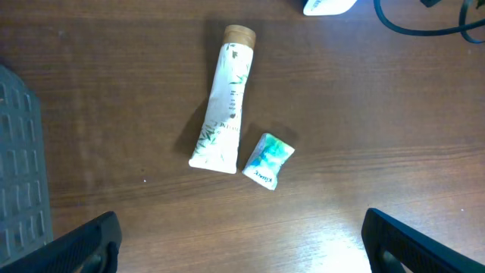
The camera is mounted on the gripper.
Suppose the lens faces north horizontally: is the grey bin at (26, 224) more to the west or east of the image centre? west
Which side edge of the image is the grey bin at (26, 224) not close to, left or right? right
